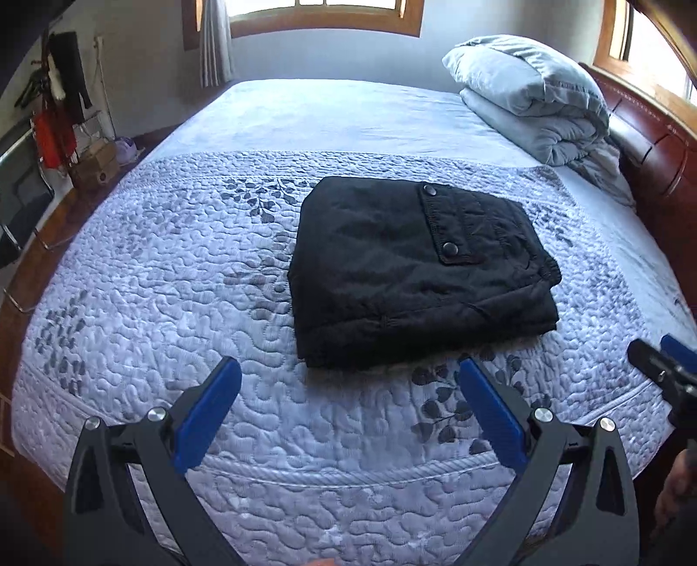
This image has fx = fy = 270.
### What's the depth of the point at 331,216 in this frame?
293 mm.

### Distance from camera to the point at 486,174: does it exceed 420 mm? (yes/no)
Yes.

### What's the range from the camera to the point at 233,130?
679 mm.

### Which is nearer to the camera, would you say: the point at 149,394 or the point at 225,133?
The point at 149,394.

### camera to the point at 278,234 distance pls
390 mm.

